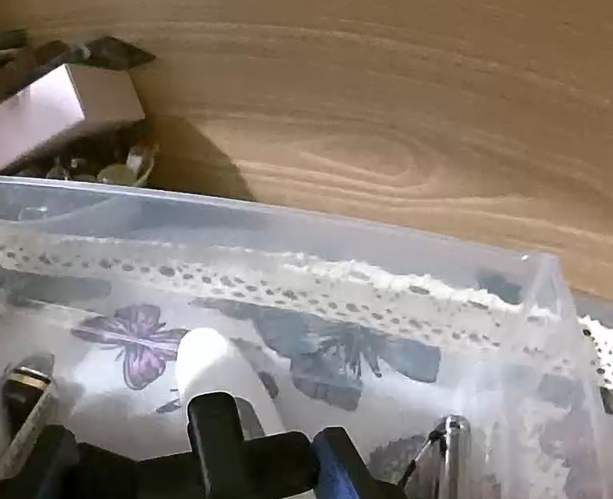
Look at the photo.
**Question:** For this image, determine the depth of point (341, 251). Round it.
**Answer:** 8 inches from the camera.

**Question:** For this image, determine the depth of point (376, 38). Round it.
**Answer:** 10 inches from the camera.

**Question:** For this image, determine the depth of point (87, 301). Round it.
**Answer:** 9 inches from the camera.

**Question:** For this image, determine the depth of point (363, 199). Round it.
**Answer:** 12 inches from the camera.

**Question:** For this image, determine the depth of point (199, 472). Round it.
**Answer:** 4 inches from the camera.

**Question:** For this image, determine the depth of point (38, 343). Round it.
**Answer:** 8 inches from the camera.

